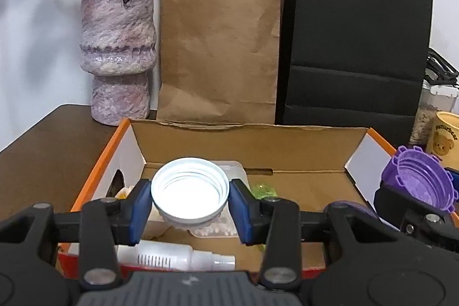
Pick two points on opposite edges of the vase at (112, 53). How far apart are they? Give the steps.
Physical size ≈ 12.8 cm
Edges: (81, 54), (156, 53)
Size in pixels = √((156 - 81)² + (54 - 53)²) = 75 px
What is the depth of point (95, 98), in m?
0.53
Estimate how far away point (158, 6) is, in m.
0.55
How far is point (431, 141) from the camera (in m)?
0.43
